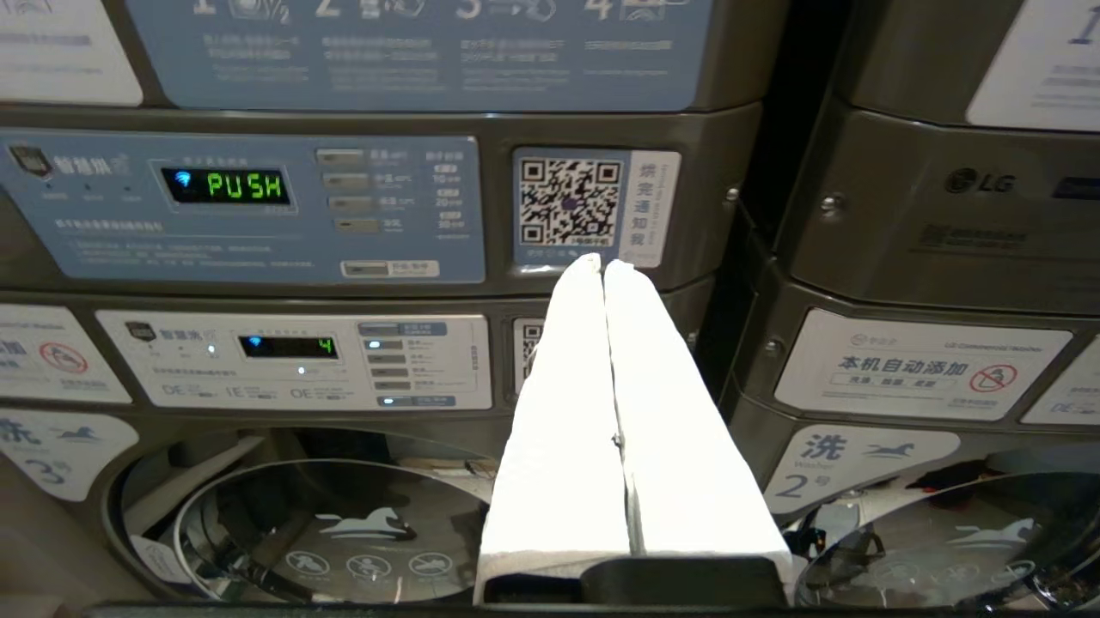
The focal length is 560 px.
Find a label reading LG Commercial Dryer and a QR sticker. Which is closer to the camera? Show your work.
Label reading LG Commercial Dryer: pixel (880, 367), depth: about 44.6 cm
QR sticker: pixel (571, 187), depth: about 34.4 cm
Compare the depths: 34.4 < 44.6
Closer to the camera: QR sticker
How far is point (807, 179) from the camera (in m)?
0.381
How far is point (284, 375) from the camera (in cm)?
43.6
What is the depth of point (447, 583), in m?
0.710
